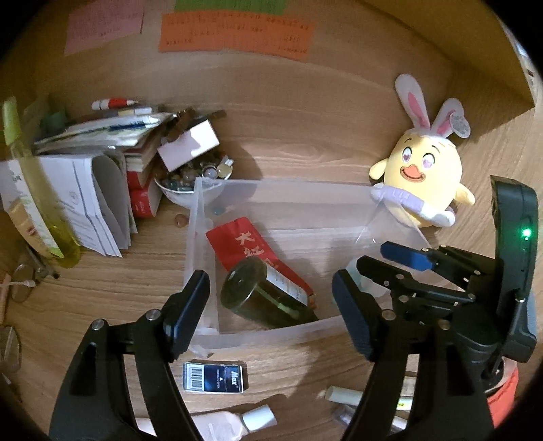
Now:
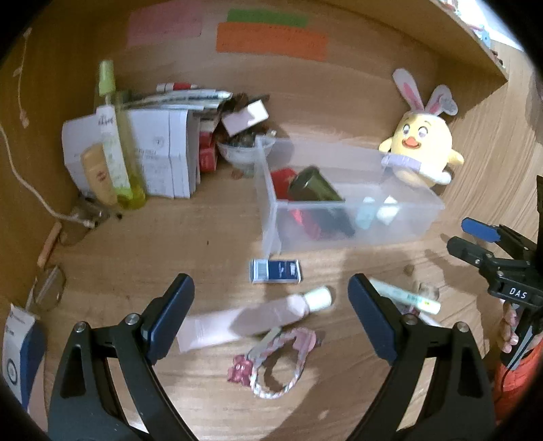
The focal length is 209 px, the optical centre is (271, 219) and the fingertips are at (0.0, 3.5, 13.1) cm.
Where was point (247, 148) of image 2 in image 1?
[189, 190]
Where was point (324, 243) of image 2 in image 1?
[279, 333]
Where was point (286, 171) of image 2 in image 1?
[240, 223]
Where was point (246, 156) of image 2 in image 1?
[189, 199]
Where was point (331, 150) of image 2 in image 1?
[304, 190]
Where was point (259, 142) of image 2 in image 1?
[200, 185]
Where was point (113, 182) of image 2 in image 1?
[42, 239]
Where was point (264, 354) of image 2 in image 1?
out of view
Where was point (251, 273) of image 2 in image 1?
[184, 380]
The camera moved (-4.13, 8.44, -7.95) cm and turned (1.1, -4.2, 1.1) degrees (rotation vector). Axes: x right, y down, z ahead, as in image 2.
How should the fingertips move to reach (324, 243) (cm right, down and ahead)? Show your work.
Same point in image 1: (279, 333)
Lens distortion: too large to triangulate
Depth: about 23.7 cm
Right of the camera: about 6.2 cm
Down from the camera: about 2.8 cm
From the fingertips = (right, down, depth) - fingertips = (6.2, 2.8, 23.7) - (0.0, 3.5, 13.1) = (6.2, -0.7, 10.6) cm
If I closed now, would that point be between the fingertips? no
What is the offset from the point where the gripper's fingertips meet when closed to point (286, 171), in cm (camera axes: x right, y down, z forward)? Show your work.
Same point in image 1: (240, 223)
Lens distortion: small
Corrected for the turn = (240, 223) rotated by (-1.1, 4.2, -1.1) degrees = (256, 227)
Shift in y = 227 - 171 = 56 px
Pixels from centre = 227 - 219 = 8 px
Depth = (focal length * move down - pixels from centre * move ahead) / shift = (209 * 8.44 - 8 * (-7.95)) / 56 = (1763.96 - (-63.6)) / 56 = 1827.56 / 56 = 32.6 cm
Right of the camera: about 2.4 cm
Down from the camera: about -7.6 cm
From the fingertips = (right, down, depth) - fingertips = (2.4, -7.6, 32.6) - (0.0, 3.5, 13.1) = (2.4, -11.1, 19.5) cm
If I closed now, would that point be between the fingertips? no
